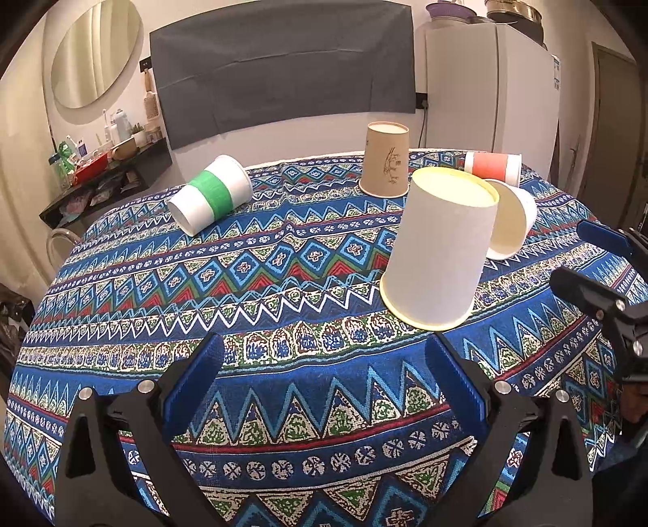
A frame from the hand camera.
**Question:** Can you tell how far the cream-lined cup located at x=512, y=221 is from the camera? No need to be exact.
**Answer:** 180 mm

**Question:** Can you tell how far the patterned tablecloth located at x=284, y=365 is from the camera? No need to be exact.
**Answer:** 145 mm

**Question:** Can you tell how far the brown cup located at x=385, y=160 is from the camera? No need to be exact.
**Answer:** 274 mm

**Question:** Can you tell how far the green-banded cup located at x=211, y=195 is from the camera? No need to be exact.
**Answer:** 254 mm

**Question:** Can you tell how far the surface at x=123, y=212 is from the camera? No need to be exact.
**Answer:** 357 mm

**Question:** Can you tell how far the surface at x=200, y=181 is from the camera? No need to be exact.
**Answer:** 252 mm

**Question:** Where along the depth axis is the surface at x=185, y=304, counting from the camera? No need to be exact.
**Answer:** 188 mm

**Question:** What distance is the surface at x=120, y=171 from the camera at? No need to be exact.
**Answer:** 641 mm

